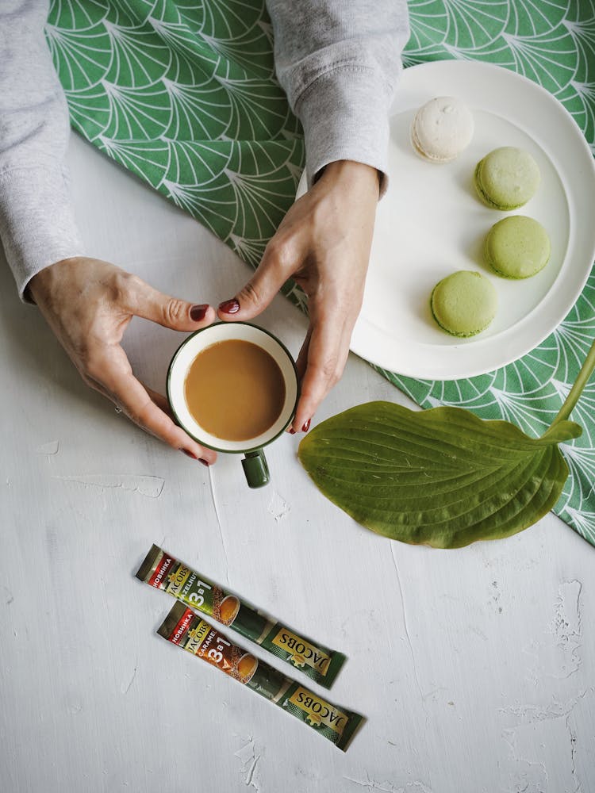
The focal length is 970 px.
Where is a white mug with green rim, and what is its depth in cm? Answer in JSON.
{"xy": [193, 425], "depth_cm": 60.1}
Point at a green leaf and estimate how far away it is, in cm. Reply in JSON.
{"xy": [436, 471], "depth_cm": 63.6}
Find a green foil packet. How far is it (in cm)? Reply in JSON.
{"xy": [239, 616], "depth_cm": 65.5}
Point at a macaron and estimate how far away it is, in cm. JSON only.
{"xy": [517, 247], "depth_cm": 63.8}
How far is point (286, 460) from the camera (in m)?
0.66
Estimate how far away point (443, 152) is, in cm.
64.2
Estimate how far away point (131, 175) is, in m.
0.67
